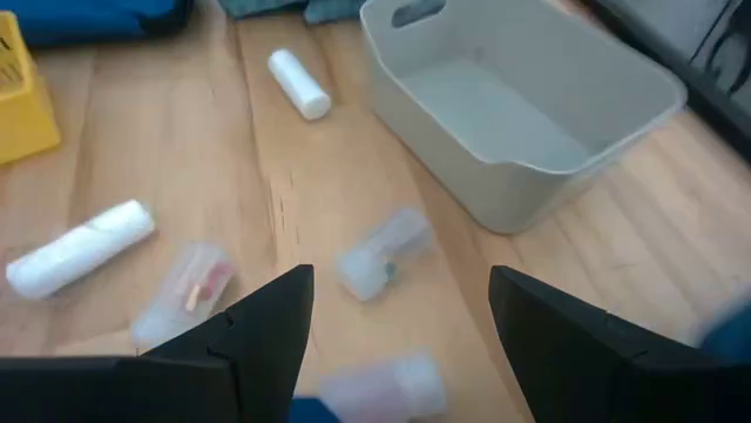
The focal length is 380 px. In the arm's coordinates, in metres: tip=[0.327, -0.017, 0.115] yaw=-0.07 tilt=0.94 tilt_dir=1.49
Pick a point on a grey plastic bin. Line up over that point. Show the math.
Grey plastic bin: pixel (516, 107)
Where the gripper would land: (387, 369)
Gap right in the picture ~ 0.122 m
Gap up in the picture ~ 0.223 m
Picture right, in the arm's axes = (cos(yaw), sin(yaw)) = (cos(-0.07), sin(-0.07)) = (0.998, -0.070)
Picture up, in the arm's axes = (-sin(yaw), cos(yaw)) = (0.070, 0.998)
Move = gap right * picture right + gap up * picture up = 0.122 * (0.998, -0.070) + 0.223 * (0.070, 0.998) = (0.137, 0.214) m
Target = tip + move = (0.327, -0.017) + (0.137, 0.214) = (0.464, 0.197) m
Distance to move = sqrt(0.137**2 + 0.214**2) = 0.254 m
Lined up before moving (within 0.02 m)? 0.254 >= 0.02, so no
